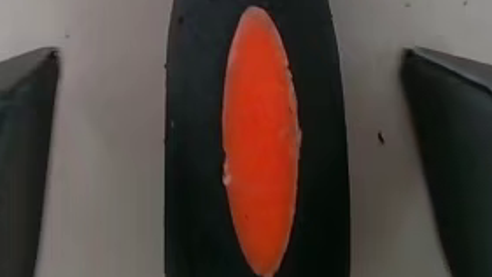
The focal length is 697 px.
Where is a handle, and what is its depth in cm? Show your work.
Pixel: (258, 90)
Opposite edges: (169, 86), (340, 86)
Apparent size = 340 - 169 = 171 px
Actual size ≈ 2.1 cm
Depth = focal length · actual size / apparent size = 697 · 2.1 / 171 = 8.6 cm
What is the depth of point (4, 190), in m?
0.07
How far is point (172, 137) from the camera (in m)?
0.09
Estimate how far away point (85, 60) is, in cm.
10.3
